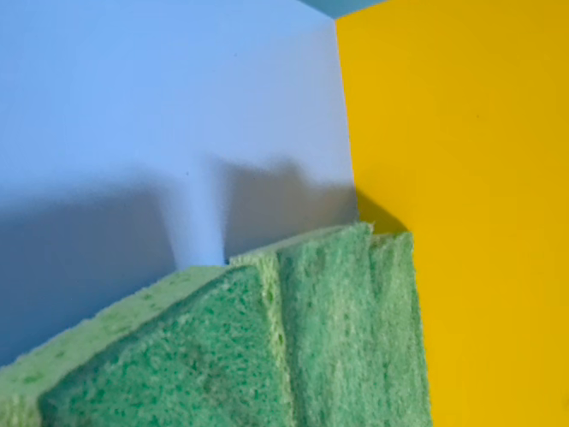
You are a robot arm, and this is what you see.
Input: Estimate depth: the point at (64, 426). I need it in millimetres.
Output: Approx. 72 mm
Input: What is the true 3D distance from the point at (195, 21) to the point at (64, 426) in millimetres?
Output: Approx. 119 mm
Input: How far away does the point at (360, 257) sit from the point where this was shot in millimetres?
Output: Approx. 209 mm
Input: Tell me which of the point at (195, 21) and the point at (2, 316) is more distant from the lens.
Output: The point at (195, 21)
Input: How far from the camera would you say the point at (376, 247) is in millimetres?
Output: Approx. 232 mm
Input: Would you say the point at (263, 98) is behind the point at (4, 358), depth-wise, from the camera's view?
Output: Yes
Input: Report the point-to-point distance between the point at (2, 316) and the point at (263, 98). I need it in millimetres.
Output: Approx. 135 mm
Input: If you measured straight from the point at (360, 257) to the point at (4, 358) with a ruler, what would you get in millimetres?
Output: Approx. 143 mm
